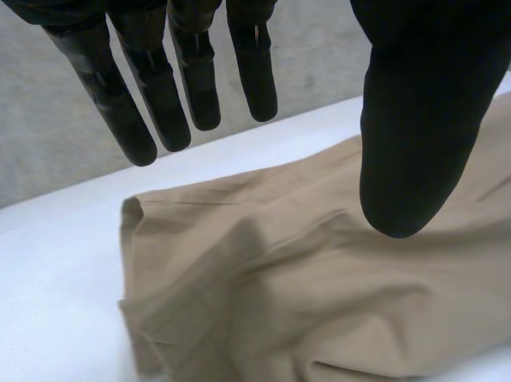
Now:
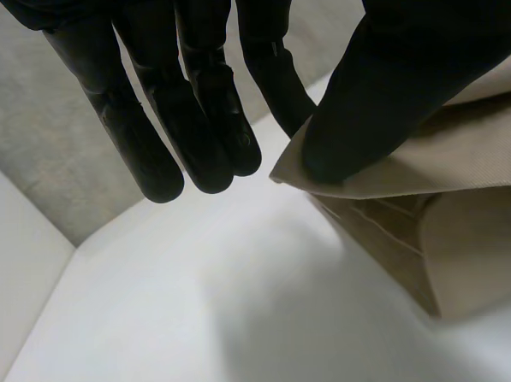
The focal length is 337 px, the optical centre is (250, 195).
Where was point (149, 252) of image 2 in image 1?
[55, 245]
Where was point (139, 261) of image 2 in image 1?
[45, 250]
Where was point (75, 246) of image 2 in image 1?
out of view
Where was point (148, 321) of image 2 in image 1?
[40, 303]
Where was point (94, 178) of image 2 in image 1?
[20, 159]
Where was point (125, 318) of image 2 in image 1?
[21, 297]
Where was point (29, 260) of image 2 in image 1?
out of view
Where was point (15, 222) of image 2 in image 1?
out of view
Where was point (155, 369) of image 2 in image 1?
[37, 338]
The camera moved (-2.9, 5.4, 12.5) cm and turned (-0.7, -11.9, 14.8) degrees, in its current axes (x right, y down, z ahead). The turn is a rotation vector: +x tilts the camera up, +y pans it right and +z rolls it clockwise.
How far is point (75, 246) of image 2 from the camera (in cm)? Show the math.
Same point in image 1: out of view, so can't triangulate
Depth ≈ 65.4 cm
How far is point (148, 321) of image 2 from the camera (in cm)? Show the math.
Same point in image 1: (40, 303)
Lens distortion: small
Without the rotation = (40, 303) rotated by (0.7, 11.9, -14.8) degrees = (157, 326)
Disparity in x = 157 - 148 = 9 px, too small to triangulate
Depth ≈ 27.4 cm
